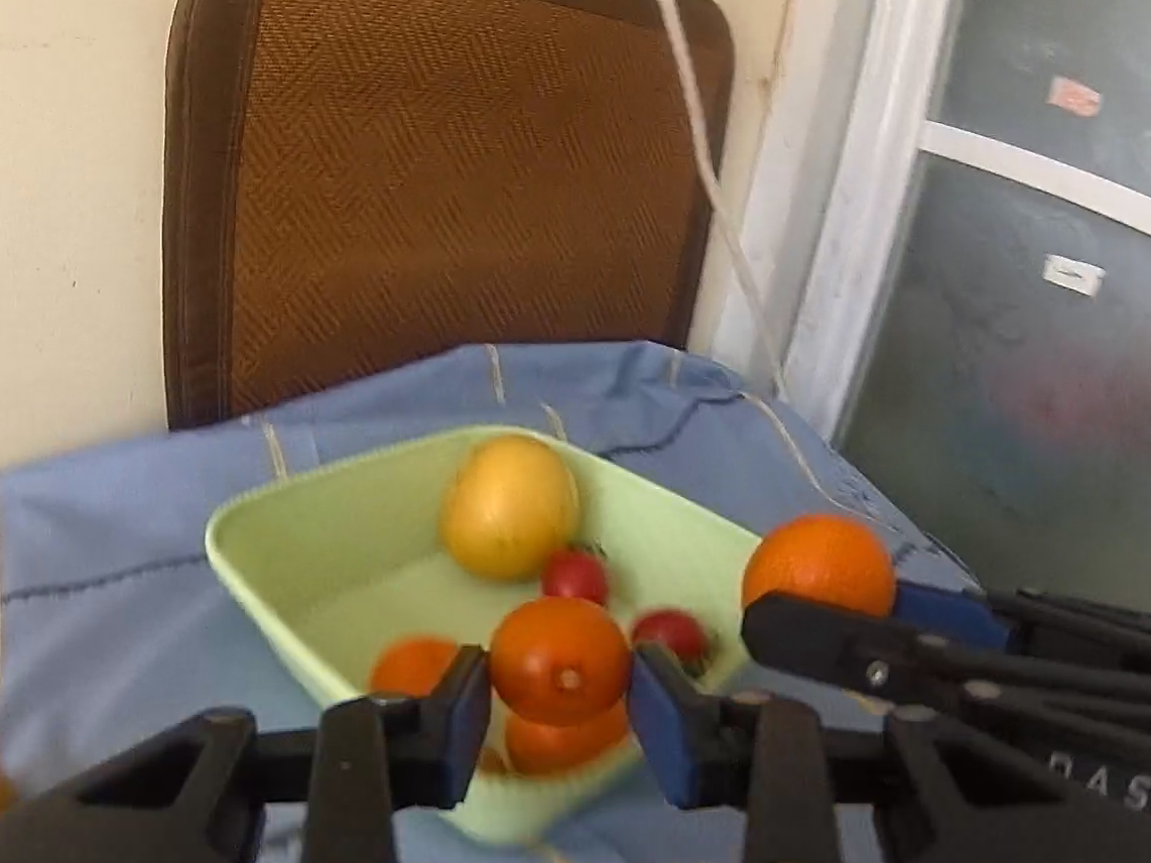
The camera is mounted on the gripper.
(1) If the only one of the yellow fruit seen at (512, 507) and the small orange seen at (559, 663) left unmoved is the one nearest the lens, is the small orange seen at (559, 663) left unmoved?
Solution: yes
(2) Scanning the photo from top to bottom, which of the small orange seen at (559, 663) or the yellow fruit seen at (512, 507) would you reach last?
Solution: the small orange
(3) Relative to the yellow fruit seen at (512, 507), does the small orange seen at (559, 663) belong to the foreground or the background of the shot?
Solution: the foreground
